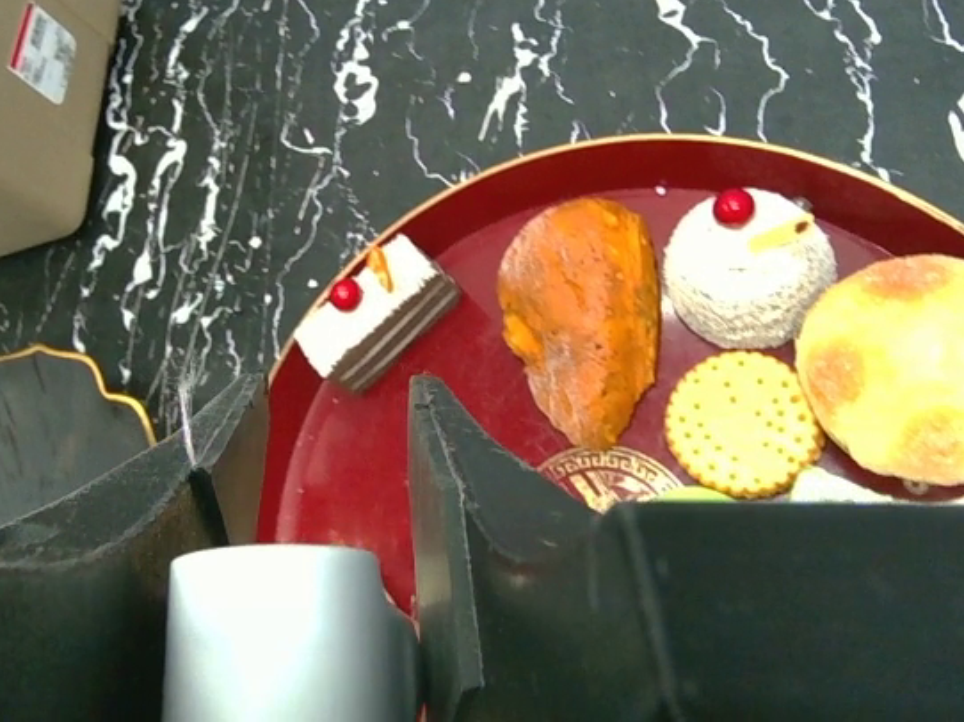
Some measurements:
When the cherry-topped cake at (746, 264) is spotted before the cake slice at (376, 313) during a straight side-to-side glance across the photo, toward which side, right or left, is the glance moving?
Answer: left
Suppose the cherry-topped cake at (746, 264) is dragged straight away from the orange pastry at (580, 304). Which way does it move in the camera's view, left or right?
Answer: right
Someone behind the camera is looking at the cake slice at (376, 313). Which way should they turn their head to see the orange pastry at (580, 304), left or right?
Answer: right
